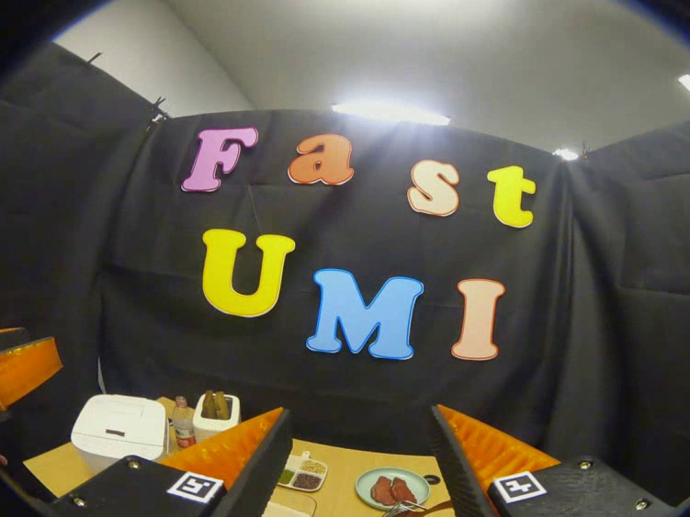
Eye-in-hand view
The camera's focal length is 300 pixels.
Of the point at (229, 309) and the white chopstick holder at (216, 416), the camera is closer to the white chopstick holder at (216, 416).
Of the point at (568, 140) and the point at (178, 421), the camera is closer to the point at (178, 421).
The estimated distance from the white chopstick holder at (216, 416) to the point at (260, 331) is 34.2 centimetres.
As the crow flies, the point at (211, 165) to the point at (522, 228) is 113.9 centimetres.
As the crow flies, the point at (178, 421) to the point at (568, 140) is 389.6 centimetres.
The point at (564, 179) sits 91.2 centimetres from the camera.
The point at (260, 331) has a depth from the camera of 87.6 centimetres.
